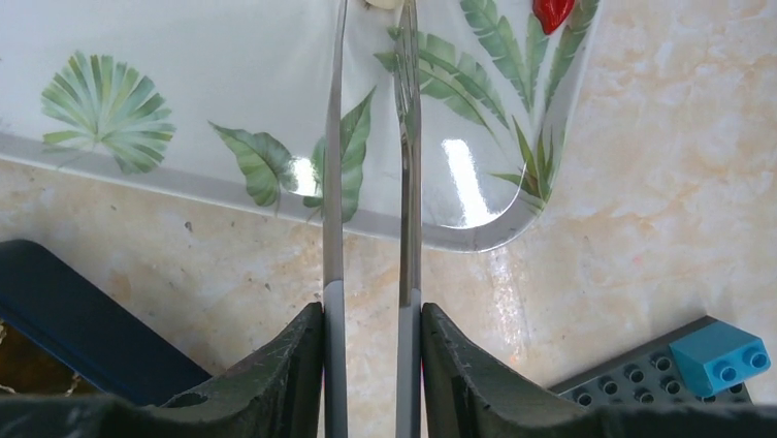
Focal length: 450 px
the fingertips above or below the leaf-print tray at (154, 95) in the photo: below
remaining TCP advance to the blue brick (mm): 24
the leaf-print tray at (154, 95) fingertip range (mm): 182
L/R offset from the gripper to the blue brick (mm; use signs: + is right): 174
